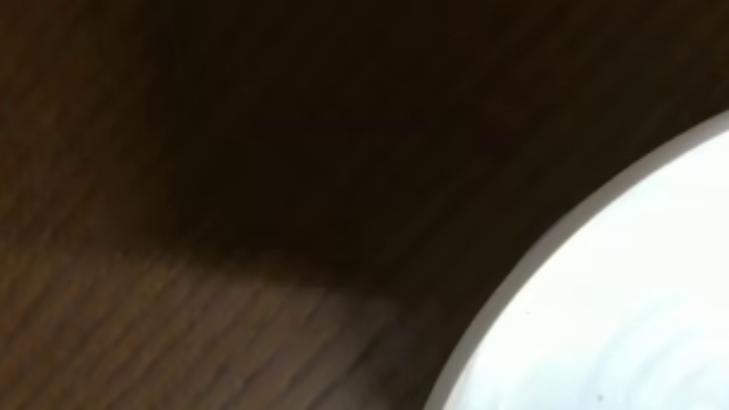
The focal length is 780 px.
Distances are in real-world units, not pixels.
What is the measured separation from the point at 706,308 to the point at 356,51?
2.59 inches

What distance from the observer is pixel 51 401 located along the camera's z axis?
0.435ft

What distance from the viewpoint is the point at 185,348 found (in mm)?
129

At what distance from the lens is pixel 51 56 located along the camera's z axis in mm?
123

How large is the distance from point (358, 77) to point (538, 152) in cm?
3.0

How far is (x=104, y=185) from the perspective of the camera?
0.13 m

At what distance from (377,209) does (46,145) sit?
0.174 feet

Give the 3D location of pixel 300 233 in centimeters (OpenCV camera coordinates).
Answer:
(-1.0, 0.5, 12.5)

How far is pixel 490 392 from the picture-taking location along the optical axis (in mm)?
118

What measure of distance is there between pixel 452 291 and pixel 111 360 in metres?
0.06

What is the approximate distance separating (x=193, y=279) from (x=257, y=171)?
0.02 metres

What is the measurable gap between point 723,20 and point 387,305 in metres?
0.07

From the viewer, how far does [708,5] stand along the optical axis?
0.12m

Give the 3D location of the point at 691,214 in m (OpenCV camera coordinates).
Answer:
(0.048, 0.001, 0.113)

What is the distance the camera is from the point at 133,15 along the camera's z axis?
0.397ft

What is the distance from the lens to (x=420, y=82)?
0.12 meters

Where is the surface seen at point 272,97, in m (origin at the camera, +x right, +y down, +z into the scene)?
(-0.014, -0.016, 0.121)

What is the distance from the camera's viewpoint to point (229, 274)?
0.13 metres
